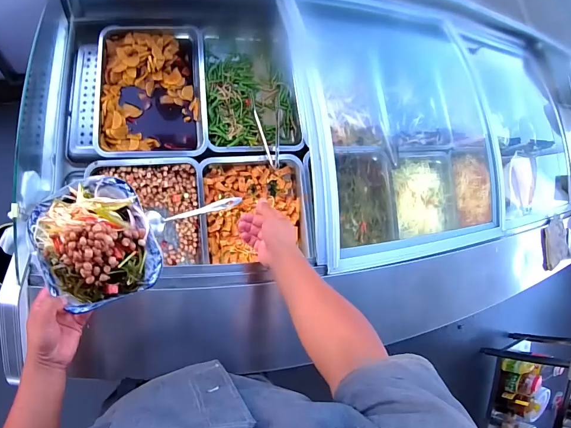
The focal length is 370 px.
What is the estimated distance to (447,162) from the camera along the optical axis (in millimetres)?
1197

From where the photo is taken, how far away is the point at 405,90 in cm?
114.3

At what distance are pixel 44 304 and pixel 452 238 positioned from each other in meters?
0.94

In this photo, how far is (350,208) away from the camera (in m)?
1.01

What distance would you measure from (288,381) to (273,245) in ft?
1.18

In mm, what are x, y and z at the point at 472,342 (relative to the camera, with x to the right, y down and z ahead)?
(1249, 850, 2040)

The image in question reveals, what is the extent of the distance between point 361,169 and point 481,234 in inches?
17.02

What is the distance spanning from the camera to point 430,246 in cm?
90.1

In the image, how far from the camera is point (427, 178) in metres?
1.17

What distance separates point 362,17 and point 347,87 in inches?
9.49

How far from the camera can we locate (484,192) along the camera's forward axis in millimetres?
1252

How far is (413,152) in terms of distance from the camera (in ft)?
3.75

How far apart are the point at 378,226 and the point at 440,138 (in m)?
0.43

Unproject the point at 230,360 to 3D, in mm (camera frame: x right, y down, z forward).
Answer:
(-115, 356, 826)

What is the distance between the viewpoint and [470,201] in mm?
1260

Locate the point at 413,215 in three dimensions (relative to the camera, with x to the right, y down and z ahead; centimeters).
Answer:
(41.8, 1.6, 113.3)

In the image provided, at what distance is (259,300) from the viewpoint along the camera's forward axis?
80.2 cm
